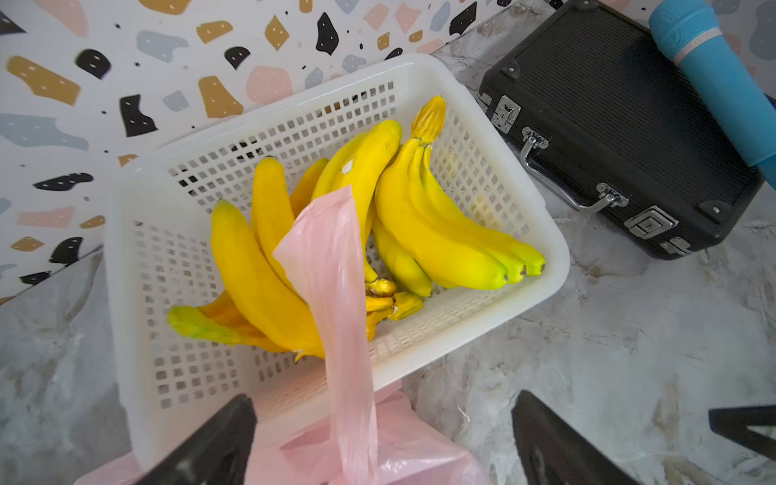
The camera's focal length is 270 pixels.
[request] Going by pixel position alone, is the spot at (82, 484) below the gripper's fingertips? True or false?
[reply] True.
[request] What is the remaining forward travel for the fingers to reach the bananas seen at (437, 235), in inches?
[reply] Estimated 5.3 inches.
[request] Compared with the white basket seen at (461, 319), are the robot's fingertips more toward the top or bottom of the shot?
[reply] The robot's fingertips are nearer the bottom of the shot than the white basket seen at (461, 319).
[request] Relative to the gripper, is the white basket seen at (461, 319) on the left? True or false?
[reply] False
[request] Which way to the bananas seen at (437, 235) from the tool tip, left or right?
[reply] Easy: right.
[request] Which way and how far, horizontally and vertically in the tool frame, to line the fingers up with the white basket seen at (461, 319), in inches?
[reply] It's 2.4 inches to the right and 2.1 inches down.
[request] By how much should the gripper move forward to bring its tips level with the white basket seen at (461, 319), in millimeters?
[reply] Approx. 105 millimeters.
